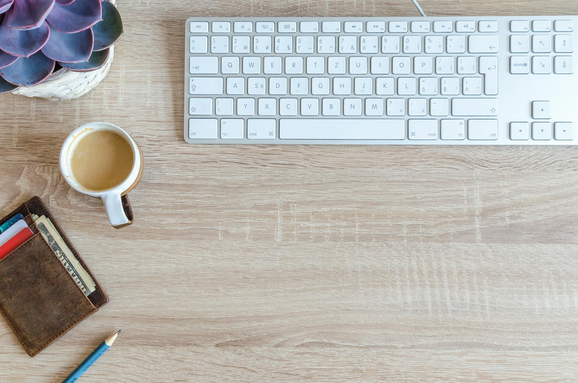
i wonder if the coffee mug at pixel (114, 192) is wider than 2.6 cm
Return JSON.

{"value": true}

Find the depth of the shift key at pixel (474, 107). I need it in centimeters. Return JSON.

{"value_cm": 46.2}

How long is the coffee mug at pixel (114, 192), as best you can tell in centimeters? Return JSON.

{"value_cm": 9.1}

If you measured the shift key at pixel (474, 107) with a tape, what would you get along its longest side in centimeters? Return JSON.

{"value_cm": 4.0}

